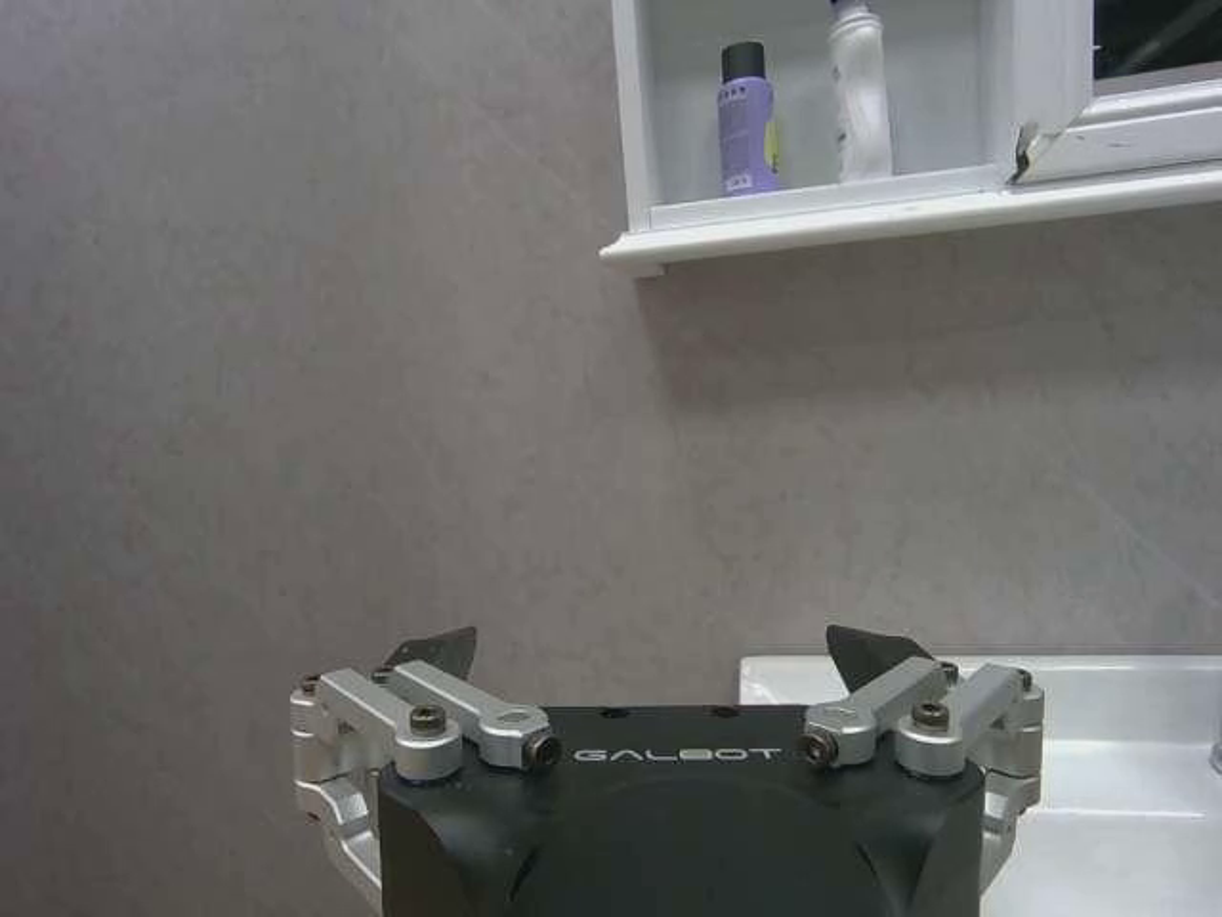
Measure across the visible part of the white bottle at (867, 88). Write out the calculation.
Actual size ≈ 3.4 cm
Opposite edges: (837, 91), (885, 87)
Size in the image = √((885 - 837)² + (91 - 87)²) = 48 px
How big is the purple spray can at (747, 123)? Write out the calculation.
Actual size ≈ 11.7 cm
Opposite edges: (743, 42), (751, 193)
Size in the image = √((751 - 743)² + (193 - 42)²) = 151 px
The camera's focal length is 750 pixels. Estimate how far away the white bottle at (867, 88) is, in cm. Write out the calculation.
Distance = focal length × actual size / size in the image = 750 × 3.4 / 48 = 53.1 cm
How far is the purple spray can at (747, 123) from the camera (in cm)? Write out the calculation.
Distance = focal length × actual size / size in the image = 750 × 11.7 / 151 = 58.1 cm
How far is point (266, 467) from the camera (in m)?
0.80
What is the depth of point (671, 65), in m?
0.66
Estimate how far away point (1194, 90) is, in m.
0.49
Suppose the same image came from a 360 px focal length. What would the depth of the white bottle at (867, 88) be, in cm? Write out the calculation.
Distance = focal length × actual size / size in the image = 360 × 3.4 / 48 = 25.5 cm
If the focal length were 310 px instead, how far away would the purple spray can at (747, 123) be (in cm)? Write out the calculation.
Distance = focal length × actual size / size in the image = 310 × 11.7 / 151 = 24.0 cm
